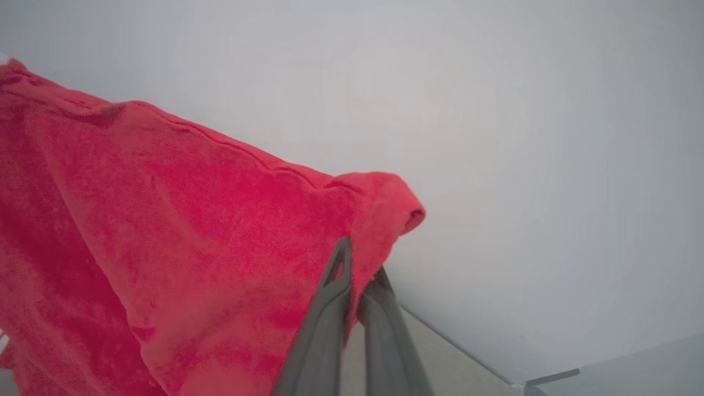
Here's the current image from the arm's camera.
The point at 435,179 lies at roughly 15.1 in from the camera.
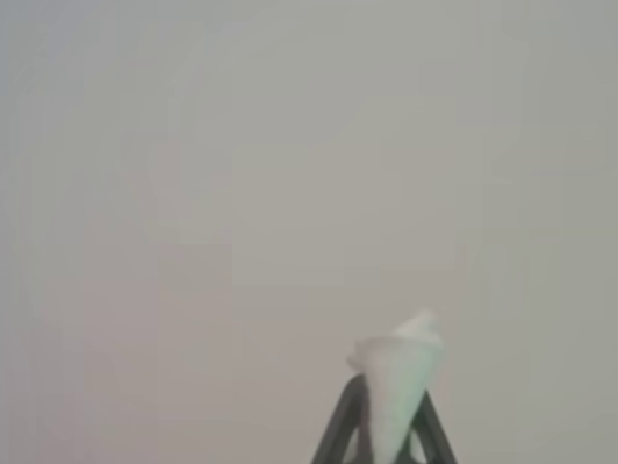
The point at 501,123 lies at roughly 12.1 in from the camera.
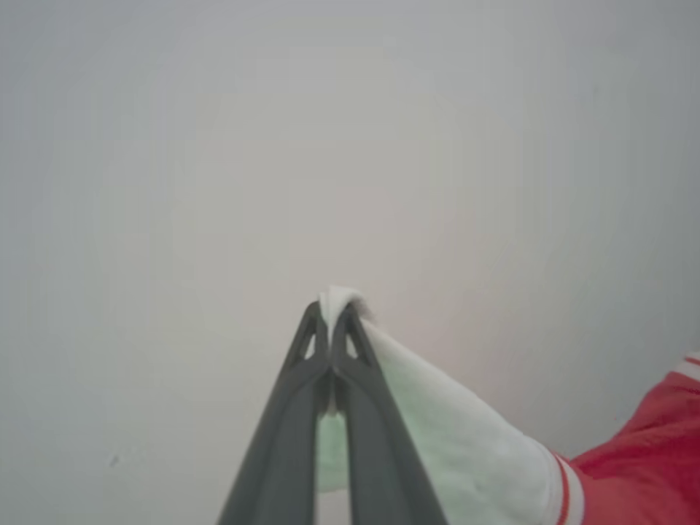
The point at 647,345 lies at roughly 16.3 in from the camera.
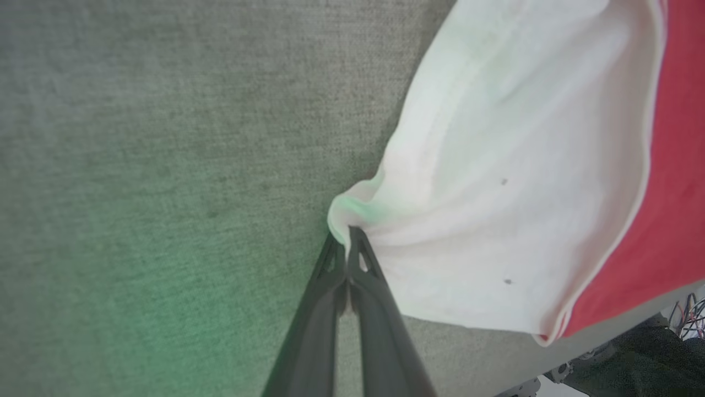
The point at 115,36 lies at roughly 2.4 in from the camera.
